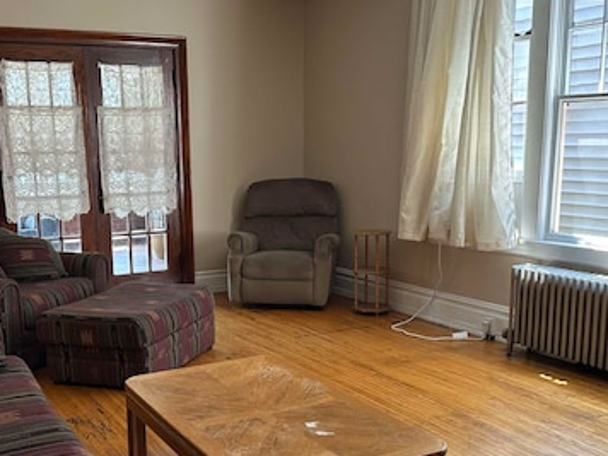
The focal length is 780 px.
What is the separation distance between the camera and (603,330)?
4191 millimetres

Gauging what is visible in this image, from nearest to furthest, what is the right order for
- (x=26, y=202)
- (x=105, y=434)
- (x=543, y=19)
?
(x=105, y=434) < (x=543, y=19) < (x=26, y=202)

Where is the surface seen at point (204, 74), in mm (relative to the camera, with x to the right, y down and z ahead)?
(-837, -1269, 6546)

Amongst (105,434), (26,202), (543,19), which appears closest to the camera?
(105,434)

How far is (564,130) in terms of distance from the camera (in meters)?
4.75

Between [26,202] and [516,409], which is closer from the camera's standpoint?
[516,409]

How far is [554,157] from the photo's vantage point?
4820 millimetres

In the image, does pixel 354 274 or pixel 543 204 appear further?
pixel 354 274

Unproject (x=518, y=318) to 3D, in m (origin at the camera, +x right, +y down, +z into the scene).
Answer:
(1.27, 0.54, 4.69)

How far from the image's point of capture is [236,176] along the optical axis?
22.2 feet

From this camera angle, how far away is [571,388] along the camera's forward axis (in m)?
4.14

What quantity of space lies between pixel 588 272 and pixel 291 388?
2387mm

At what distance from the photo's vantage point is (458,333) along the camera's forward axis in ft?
17.1

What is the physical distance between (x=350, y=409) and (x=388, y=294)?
3.44 metres

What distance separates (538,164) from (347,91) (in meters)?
2.04

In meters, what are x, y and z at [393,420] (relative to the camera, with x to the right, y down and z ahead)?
(0.30, 0.64, 2.54)

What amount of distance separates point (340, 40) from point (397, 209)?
151 cm

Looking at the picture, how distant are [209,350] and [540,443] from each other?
85.1 inches

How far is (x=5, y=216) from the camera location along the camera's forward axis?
580 cm

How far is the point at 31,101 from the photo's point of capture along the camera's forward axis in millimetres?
5840

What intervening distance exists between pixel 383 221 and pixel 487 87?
4.98 ft

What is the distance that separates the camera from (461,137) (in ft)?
16.8

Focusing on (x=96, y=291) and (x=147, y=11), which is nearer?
(x=96, y=291)
